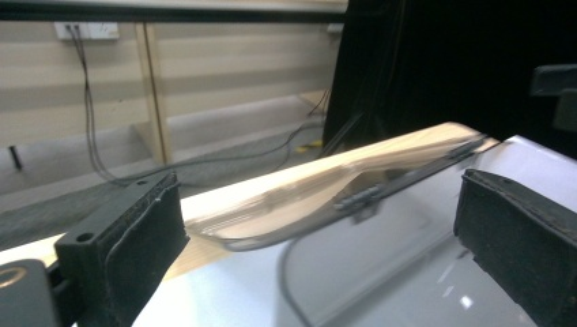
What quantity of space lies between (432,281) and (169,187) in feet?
0.721

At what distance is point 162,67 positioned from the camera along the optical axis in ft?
3.869

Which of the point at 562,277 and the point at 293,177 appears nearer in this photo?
the point at 562,277

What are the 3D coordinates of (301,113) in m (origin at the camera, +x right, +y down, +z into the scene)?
(0.087, -0.349, 2.064)

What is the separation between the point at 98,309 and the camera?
6.0 centimetres

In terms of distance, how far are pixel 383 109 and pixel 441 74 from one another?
0.285m

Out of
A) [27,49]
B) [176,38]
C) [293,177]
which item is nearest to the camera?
[293,177]

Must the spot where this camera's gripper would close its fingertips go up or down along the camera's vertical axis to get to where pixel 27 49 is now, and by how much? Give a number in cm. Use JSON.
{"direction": "up", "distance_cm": 35.7}

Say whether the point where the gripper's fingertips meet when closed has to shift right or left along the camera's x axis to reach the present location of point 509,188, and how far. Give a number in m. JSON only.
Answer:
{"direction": "right", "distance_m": 0.051}

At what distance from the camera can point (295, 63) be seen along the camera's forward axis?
1538 millimetres

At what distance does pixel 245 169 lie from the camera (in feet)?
4.809

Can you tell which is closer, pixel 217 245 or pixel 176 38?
pixel 217 245

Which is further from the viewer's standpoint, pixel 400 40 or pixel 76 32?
pixel 400 40

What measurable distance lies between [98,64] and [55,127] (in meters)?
0.277

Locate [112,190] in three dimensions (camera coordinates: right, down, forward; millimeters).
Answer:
(-741, 110, 1232)

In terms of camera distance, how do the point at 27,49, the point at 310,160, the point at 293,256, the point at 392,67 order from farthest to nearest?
the point at 310,160 → the point at 392,67 → the point at 27,49 → the point at 293,256

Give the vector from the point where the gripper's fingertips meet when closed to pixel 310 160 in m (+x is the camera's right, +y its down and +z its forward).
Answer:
(0.110, -0.028, 1.494)

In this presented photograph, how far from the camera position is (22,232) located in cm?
101.8

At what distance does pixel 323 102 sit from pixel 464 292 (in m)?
1.865

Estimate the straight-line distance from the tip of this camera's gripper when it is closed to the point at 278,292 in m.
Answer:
0.125

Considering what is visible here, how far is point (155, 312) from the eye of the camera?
184mm

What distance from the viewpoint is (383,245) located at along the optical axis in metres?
0.251

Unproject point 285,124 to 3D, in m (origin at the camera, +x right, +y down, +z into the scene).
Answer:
(-0.025, -0.252, 1.903)

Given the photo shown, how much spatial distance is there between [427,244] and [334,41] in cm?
153.7

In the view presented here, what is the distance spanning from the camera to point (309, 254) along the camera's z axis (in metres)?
0.235

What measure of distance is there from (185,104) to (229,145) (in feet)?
1.236

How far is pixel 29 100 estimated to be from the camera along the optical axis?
0.965 m
